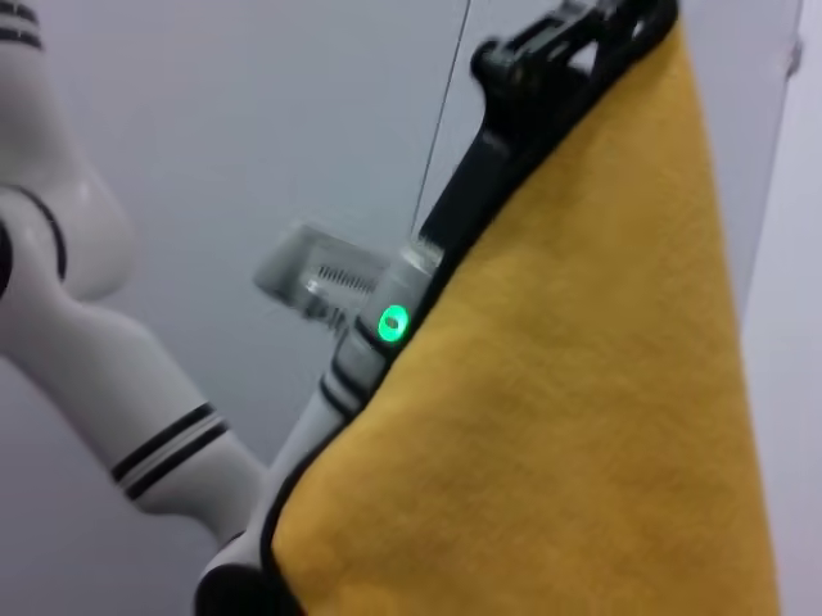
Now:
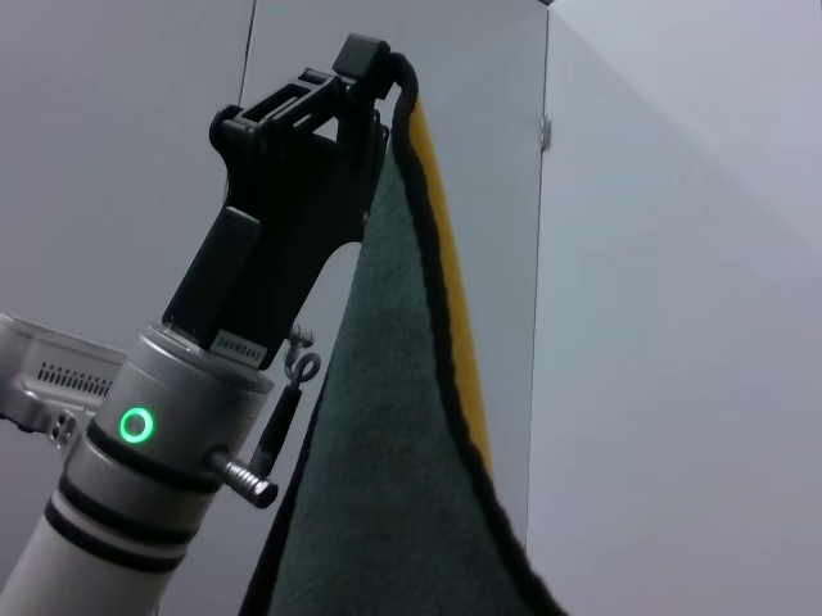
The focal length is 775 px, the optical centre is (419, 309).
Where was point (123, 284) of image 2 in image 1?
[333, 188]
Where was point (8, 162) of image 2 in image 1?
[242, 59]
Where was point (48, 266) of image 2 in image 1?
[269, 163]
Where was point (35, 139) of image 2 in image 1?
[268, 38]
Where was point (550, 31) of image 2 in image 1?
out of view
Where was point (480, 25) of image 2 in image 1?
out of view
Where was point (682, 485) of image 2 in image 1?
out of view
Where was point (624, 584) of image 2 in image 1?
[797, 558]
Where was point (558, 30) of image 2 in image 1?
out of view
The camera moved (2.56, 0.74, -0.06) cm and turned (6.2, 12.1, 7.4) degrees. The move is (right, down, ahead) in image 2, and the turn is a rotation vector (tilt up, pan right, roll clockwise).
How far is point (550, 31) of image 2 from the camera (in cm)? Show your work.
Same point in image 1: out of view, so can't triangulate
Depth by eye ≈ 118.1 cm
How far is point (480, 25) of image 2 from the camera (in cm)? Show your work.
Same point in image 1: out of view, so can't triangulate
Depth by eye ≈ 110.1 cm
